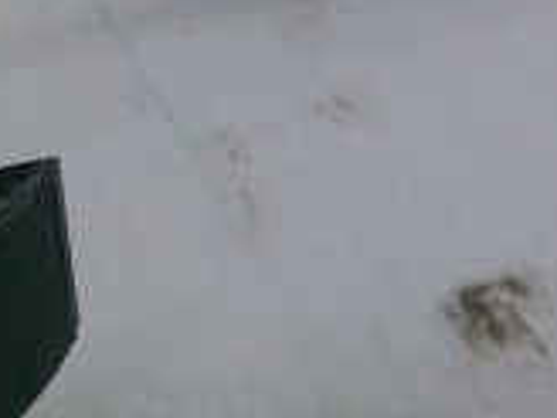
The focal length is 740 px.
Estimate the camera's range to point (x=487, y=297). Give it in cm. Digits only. 16.6
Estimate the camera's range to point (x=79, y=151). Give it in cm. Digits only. 19.5
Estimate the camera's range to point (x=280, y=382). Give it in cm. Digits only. 15.5
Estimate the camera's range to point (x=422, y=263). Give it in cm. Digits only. 17.3
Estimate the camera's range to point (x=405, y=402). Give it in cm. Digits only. 15.1
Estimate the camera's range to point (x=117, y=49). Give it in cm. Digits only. 22.1
